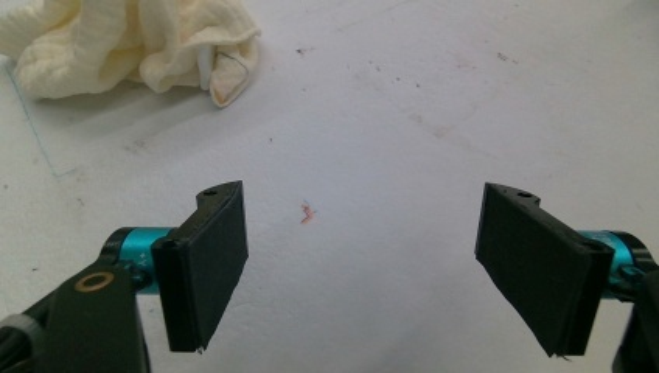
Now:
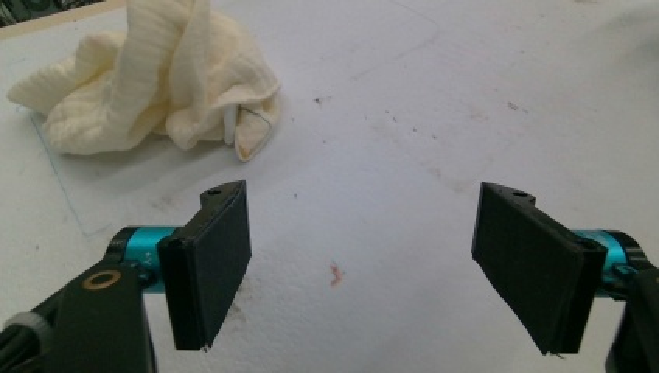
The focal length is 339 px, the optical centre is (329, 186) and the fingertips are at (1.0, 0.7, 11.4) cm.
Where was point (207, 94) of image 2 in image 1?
[179, 34]
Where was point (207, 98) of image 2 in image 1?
[179, 38]
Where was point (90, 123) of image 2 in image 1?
[59, 63]
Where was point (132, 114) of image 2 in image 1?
[101, 50]
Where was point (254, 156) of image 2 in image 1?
[230, 102]
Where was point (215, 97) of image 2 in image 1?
[187, 37]
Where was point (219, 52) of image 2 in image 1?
out of view
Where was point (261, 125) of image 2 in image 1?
[237, 69]
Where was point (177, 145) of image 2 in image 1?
[151, 88]
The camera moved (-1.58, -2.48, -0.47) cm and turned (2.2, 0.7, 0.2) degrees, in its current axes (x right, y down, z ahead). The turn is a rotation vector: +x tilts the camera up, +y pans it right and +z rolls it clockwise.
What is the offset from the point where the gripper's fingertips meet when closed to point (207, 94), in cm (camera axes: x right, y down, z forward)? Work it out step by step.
Same point in image 1: (179, 34)
Lens distortion: small
Without the rotation = (179, 34) rotated by (-2.2, -0.7, -0.2) degrees = (176, 49)
Parallax in y = 49 - 94 = -45 px
Pixels from centre = 49 - 186 = -137 px
Depth = (focal length × move down - pixels from centre × move ahead) / parallax = (339 × (-2.48) - (-137) × (-0.47)) / (-45) = (-840.72 - 64.39) / (-45) = -905.11 / (-45) = 20.1 cm
Right of the camera = (x - centre x) × depth / focal length = (207 - 329) × 20.1 / 339 = -7.2 cm
Down from the camera = (y - centre y) × depth / focal length = (94 - 186) × 20.1 / 339 = -5.5 cm
From the fingertips = (right, down, depth) - fingertips = (-7.2, -5.5, 20.1) - (1.0, 0.7, 11.4) = (-8.2, -6.2, 8.7) cm
Would the fingertips close on that exact spot? no
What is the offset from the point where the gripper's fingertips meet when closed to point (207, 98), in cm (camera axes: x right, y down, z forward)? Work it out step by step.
Same point in image 1: (179, 38)
Lens distortion: small
Without the rotation = (179, 38) rotated by (-2.2, -0.7, -0.2) degrees = (176, 53)
Parallax in y = 53 - 98 = -45 px
Pixels from centre = 53 - 186 = -133 px
Depth = (focal length × move down - pixels from centre × move ahead) / parallax = (339 × (-2.48) - (-133) × (-0.47)) / (-45) = (-840.72 - 62.51) / (-45) = -903.23 / (-45) = 20.1 cm
Right of the camera = (x - centre x) × depth / focal length = (207 - 329) × 20.1 / 339 = -7.2 cm
Down from the camera = (y - centre y) × depth / focal length = (98 - 186) × 20.1 / 339 = -5.2 cm
From the fingertips = (right, down, depth) - fingertips = (-7.2, -5.2, 20.1) - (1.0, 0.7, 11.4) = (-8.2, -5.9, 8.7) cm
Would the fingertips close on that exact spot? no
